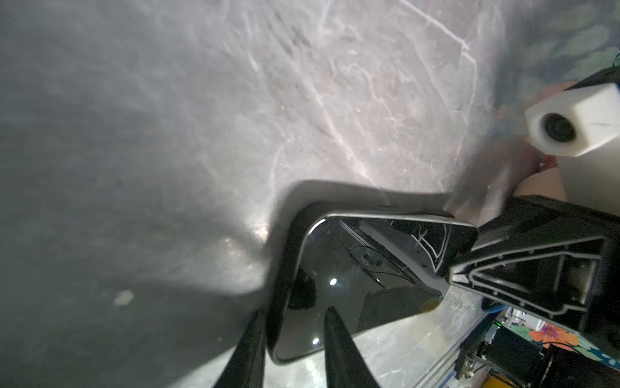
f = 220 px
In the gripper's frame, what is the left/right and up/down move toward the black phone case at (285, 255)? left 5 millimetres and up 26 millimetres
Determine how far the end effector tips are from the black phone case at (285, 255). 28 millimetres
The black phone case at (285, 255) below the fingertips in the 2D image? no
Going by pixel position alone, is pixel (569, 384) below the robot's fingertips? yes
